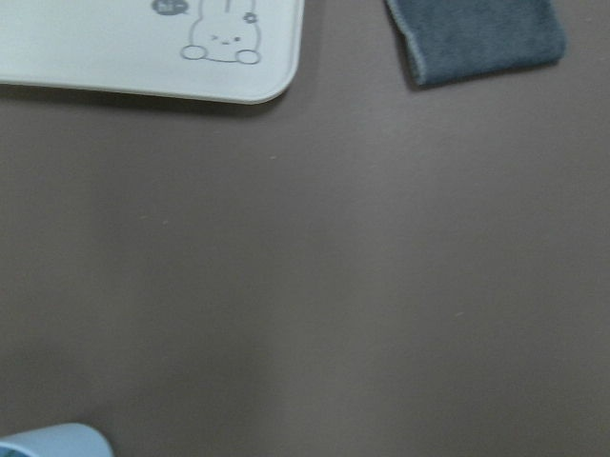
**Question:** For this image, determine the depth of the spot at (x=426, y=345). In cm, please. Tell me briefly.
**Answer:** The z-distance from the camera to the spot at (x=426, y=345) is 30.2 centimetres.

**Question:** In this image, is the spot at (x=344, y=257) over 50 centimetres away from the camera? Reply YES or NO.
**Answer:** NO

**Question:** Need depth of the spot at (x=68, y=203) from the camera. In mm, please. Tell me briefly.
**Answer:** The depth of the spot at (x=68, y=203) is 312 millimetres.

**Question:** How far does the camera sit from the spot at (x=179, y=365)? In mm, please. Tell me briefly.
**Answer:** The spot at (x=179, y=365) has a depth from the camera of 295 millimetres.

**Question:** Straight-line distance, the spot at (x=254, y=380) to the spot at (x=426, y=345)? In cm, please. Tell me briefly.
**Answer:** The Euclidean distance from the spot at (x=254, y=380) to the spot at (x=426, y=345) measures 11.9 centimetres.

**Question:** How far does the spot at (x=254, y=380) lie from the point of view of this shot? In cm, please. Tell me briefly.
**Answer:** Measured from the camera, the spot at (x=254, y=380) is 29.4 centimetres away.

